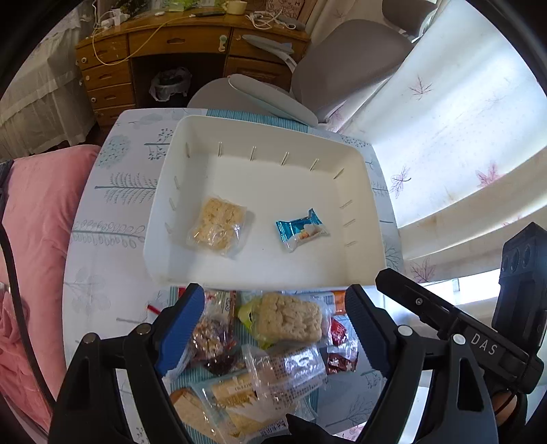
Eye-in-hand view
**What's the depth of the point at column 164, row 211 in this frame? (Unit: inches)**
10.2 inches.

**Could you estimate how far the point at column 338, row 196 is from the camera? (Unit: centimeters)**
40.3 centimeters.

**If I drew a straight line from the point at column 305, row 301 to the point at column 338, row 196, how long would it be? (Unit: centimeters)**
22.8 centimeters.

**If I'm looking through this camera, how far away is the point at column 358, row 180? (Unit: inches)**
13.8 inches.

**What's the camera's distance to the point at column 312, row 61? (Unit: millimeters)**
603 millimeters.

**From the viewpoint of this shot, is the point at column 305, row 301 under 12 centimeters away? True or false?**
False.

